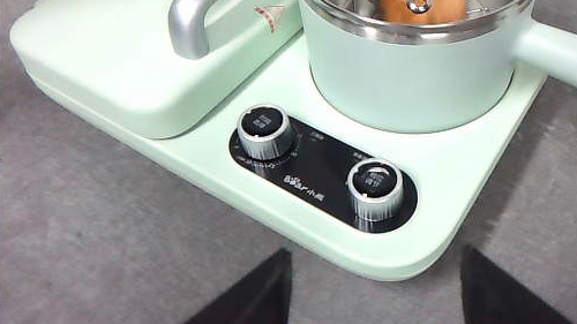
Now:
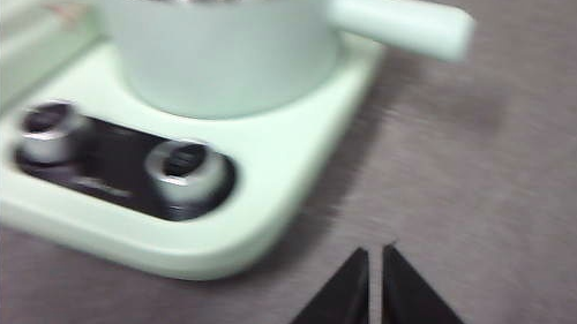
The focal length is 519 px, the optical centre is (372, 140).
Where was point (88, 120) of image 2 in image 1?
[289, 121]
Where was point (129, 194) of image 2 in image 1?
[324, 197]
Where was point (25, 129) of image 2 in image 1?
[246, 131]
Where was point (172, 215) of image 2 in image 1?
[361, 224]
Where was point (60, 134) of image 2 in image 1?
[271, 137]
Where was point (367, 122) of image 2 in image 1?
[526, 136]
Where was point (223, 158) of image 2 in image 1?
[402, 175]
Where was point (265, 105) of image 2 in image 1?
[441, 125]
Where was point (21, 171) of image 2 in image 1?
[240, 164]
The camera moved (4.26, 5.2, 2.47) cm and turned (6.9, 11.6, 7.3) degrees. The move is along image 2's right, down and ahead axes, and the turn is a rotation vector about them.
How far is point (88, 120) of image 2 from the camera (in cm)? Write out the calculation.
Same point in image 1: (289, 121)
Lens distortion: small
With the camera's turn undone = (289, 121) rotated by (-6.9, -11.6, -7.3) degrees = (178, 203)
Disparity in x = 178 − 88 = 90 px
Pixels from centre = 178 − 372 = -194 px
Depth = (focal length × move right − pixels from centre × move ahead) / disparity = (519 × 4.26 − (-194) × 2.47) / 90 = (2210.94 − (-479.18)) / 90 = 2690.12 / 90 = 29.9 cm
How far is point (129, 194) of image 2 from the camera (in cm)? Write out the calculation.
Same point in image 1: (324, 197)
Lens distortion: small
With the camera's turn undone = (324, 197) rotated by (-6.9, -11.6, -7.3) degrees = (225, 278)
Disparity in x = 225 − 129 = 96 px
Pixels from centre = 225 − 372 = -147 px
Depth = (focal length × move right − pixels from centre × move ahead) / disparity = (519 × 4.26 − (-147) × 2.47) / 96 = (2210.94 − (-363.09)) / 96 = 2574.03 / 96 = 26.8 cm
